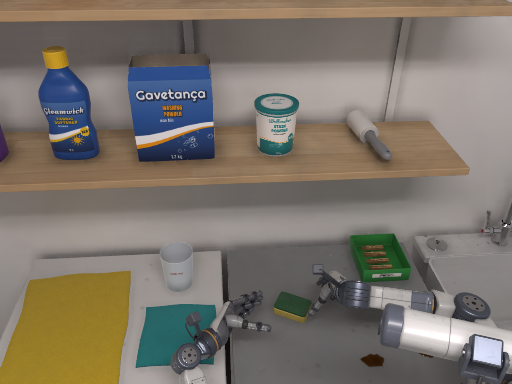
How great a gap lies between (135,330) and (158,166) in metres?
0.475

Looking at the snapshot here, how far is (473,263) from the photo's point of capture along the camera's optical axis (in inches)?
62.58

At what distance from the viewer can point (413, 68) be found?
1.317 meters

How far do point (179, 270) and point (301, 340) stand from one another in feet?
1.292

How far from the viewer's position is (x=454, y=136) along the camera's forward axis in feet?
4.759

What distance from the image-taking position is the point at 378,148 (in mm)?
1188

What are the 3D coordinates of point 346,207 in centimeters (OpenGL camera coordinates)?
(29.4, -5.0, -156.8)

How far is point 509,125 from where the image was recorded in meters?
1.445

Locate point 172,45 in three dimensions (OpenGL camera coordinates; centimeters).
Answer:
(-21.3, 37.3, -122.8)

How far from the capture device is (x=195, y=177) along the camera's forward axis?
1.131 m

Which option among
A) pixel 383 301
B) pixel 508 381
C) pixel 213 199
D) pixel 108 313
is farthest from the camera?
pixel 213 199

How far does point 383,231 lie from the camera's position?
1.640 meters

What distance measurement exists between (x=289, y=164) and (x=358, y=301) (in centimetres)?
36.1

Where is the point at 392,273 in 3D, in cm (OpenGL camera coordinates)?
(41.5, -24.8, -146.7)

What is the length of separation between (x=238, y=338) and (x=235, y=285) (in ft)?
0.650

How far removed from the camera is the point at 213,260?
1.556 m

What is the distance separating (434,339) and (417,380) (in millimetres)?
519

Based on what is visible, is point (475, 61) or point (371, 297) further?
point (475, 61)

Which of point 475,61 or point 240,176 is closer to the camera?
point 240,176

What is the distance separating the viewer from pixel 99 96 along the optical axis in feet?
4.224

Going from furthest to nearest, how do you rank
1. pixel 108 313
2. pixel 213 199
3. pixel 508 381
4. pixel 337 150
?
1. pixel 213 199
2. pixel 108 313
3. pixel 337 150
4. pixel 508 381

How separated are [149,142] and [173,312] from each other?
0.507 meters
